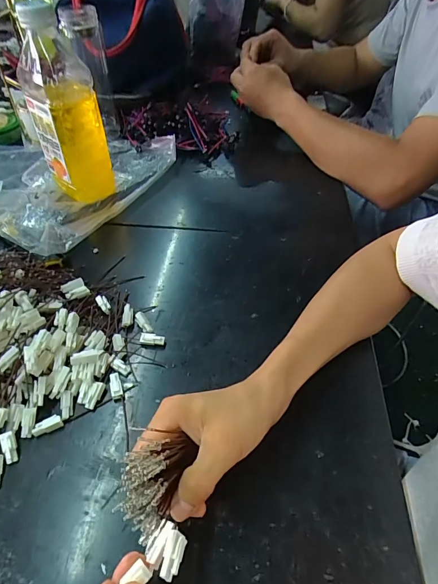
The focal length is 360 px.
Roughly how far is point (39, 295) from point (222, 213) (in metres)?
0.280

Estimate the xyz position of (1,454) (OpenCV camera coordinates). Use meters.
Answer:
(-0.180, 0.135, 0.279)

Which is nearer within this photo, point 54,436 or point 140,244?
point 54,436

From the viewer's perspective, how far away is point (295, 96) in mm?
625

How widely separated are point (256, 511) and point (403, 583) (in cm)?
10.4

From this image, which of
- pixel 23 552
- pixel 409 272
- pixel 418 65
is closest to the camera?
pixel 23 552

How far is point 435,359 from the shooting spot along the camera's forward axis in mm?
1229

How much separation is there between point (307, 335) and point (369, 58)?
31.61 inches

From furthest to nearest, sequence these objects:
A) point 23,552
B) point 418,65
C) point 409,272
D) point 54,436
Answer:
point 418,65 > point 409,272 > point 54,436 > point 23,552

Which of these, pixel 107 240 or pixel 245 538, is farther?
pixel 107 240

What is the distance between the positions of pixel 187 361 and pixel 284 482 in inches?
5.42

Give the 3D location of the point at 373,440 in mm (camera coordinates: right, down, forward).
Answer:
(131, 127, 307)

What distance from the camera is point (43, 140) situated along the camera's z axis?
19.51 inches

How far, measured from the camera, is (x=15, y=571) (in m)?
0.234

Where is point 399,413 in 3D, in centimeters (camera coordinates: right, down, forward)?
(57.4, 39.4, 116.7)

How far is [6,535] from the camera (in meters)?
0.249

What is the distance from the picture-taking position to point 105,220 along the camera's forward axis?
0.493 m

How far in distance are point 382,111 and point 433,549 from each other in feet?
4.462

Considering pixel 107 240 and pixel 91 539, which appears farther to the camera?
pixel 107 240

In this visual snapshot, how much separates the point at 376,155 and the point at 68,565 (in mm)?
590

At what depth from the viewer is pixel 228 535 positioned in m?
0.254

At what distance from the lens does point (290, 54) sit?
760 mm

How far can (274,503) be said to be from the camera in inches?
10.57
